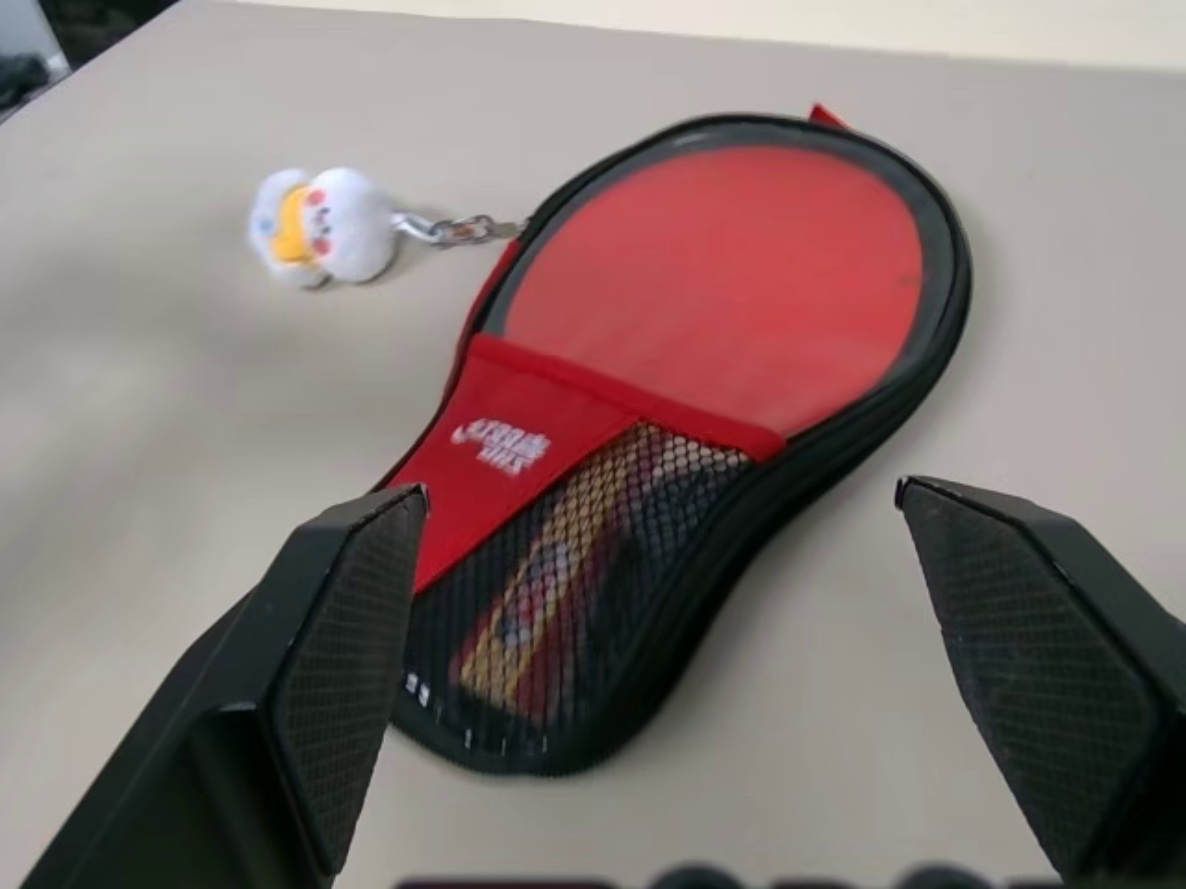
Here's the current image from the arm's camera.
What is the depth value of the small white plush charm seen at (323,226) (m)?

0.316

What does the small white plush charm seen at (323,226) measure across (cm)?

6.6

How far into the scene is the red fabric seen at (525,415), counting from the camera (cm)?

24.7

